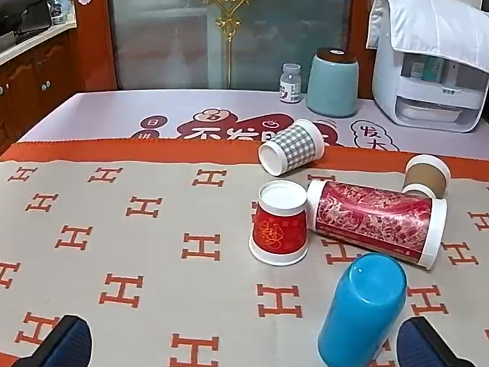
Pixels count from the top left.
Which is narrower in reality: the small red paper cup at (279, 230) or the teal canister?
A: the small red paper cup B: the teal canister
A
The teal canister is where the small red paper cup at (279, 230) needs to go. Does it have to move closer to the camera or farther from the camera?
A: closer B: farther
B
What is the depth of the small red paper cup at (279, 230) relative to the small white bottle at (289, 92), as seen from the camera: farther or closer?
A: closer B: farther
A
